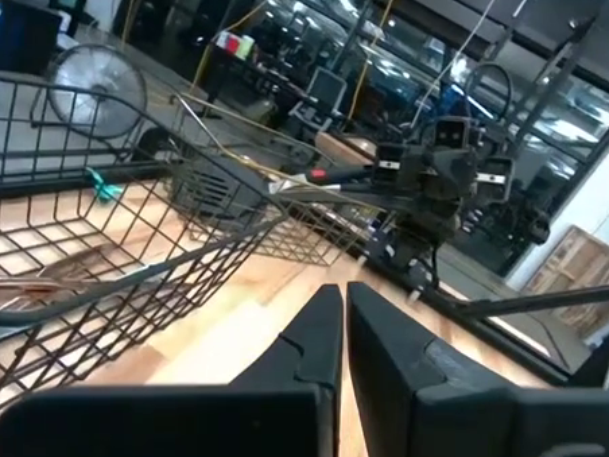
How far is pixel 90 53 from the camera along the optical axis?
255.5 centimetres

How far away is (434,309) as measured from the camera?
0.75 m

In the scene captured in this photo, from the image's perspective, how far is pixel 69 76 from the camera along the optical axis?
8.286 feet

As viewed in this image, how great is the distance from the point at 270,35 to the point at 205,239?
463.3 cm

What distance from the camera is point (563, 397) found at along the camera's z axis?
0.117ft

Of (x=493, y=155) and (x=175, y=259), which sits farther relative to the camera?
(x=493, y=155)

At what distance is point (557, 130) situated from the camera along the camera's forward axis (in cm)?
445.4

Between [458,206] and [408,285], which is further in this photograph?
[408,285]

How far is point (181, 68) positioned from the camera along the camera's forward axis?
190.35 inches

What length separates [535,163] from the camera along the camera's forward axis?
4.57 metres

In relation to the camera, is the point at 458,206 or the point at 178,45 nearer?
the point at 458,206

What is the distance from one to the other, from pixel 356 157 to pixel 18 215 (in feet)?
5.73

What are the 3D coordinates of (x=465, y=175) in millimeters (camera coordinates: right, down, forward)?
(206, -67, 556)

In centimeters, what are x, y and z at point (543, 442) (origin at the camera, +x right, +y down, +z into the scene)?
(2.0, 1.8, 3.7)

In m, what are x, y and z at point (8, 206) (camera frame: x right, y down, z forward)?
(-0.271, -0.020, 0.398)

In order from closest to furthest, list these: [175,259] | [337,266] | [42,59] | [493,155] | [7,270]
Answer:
[175,259], [7,270], [493,155], [337,266], [42,59]

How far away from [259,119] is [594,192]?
3.56m

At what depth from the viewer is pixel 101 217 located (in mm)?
465

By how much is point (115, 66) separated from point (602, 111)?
174.63 inches

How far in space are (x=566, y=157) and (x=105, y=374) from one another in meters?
5.10

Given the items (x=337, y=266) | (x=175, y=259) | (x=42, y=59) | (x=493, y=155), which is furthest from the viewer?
(x=42, y=59)

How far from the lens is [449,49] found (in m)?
4.47

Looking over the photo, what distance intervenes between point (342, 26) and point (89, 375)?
4.85m
